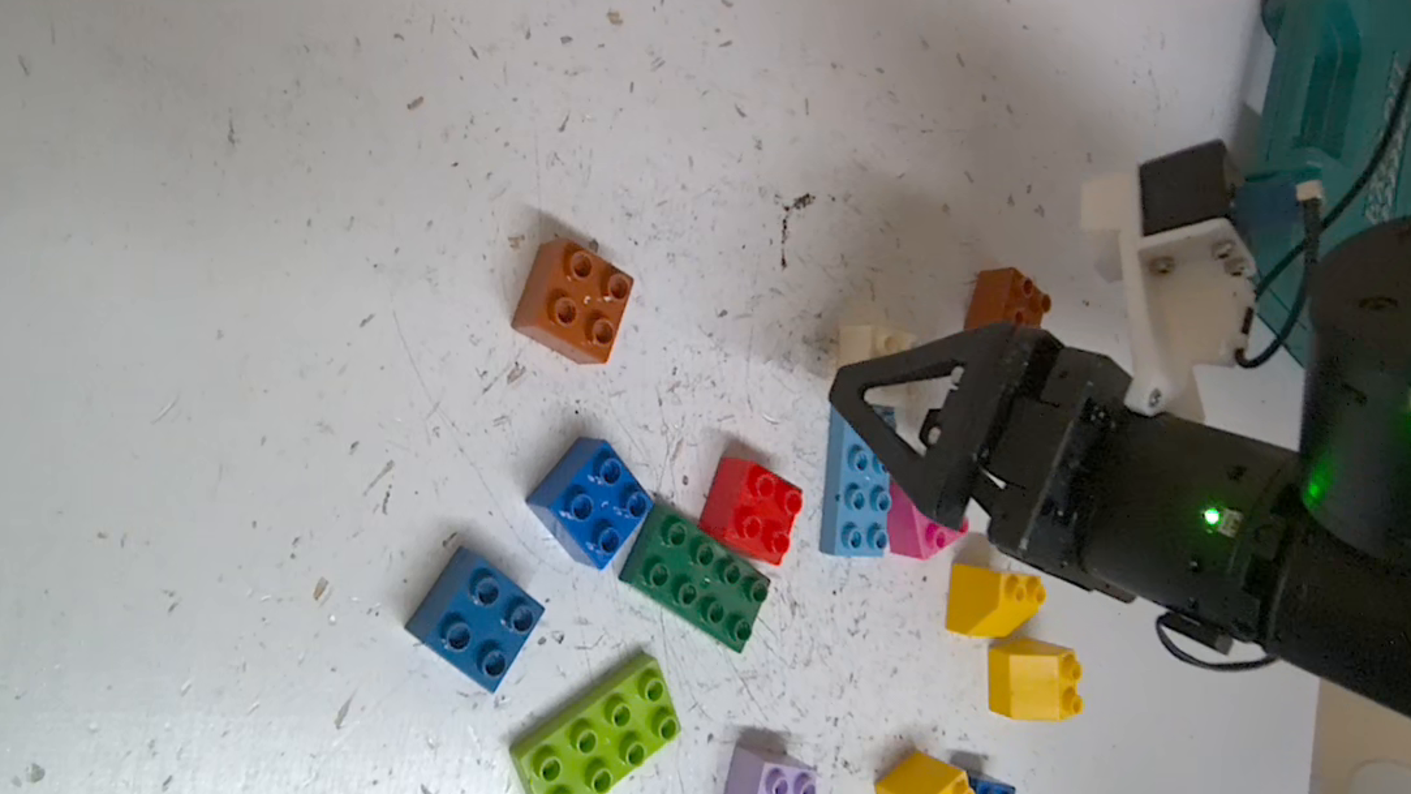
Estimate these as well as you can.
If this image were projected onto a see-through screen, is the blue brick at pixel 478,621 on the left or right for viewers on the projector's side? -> Left
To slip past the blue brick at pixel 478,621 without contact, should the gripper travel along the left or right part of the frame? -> Right
